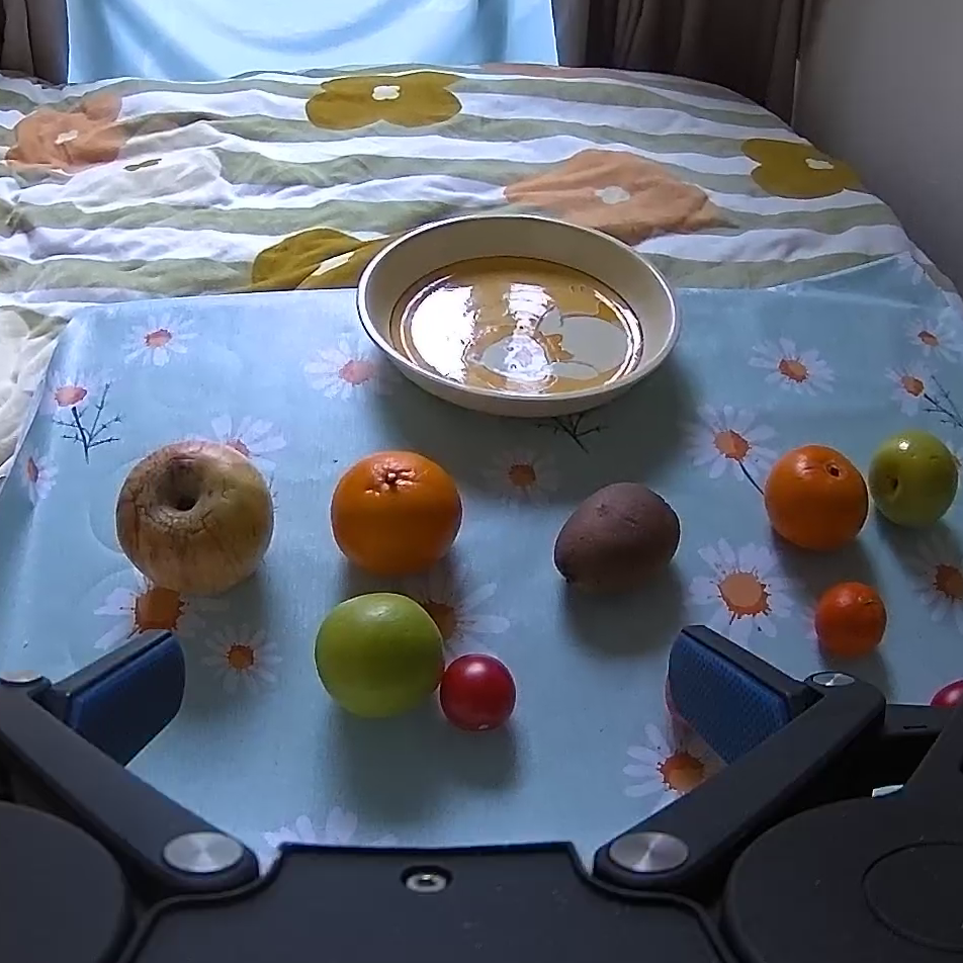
Which is more compact in actual size, the red cherry tomato @ [474, 692] or the small green apple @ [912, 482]? Return JSON.
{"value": "red cherry tomato"}
In this photo, which way must the cream bowl @ [429, 249] travel vertically to reach the small green apple: up or down? Return JSON.
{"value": "down"}
For the cream bowl @ [429, 249] to reach the red cherry tomato @ [474, 692], which depth direction relative to the camera is needed: farther or closer? Return JSON.
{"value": "closer"}
Considering only the image's vertical axis, to reach the red cherry tomato @ [474, 692], which way does the light-blue daisy cloth @ [851, 359] need to move? Return JSON.
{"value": "down"}
On the image's horizontal axis, does the cream bowl @ [429, 249] fall left or right of the small green apple? Return JSON.
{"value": "left"}
The cream bowl @ [429, 249] stays put while the small green apple is moved to it. Is that move closer to the camera or farther from the camera? Return JSON.
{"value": "farther"}
The light-blue daisy cloth @ [851, 359] stays put while the red cherry tomato @ [474, 692] is moved to it. Is that move closer to the camera or farther from the camera? Return JSON.
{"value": "farther"}
Where is the light-blue daisy cloth @ [851, 359] relative to the cream bowl @ [429, 249] in the image, left or right? Return JSON.
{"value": "right"}
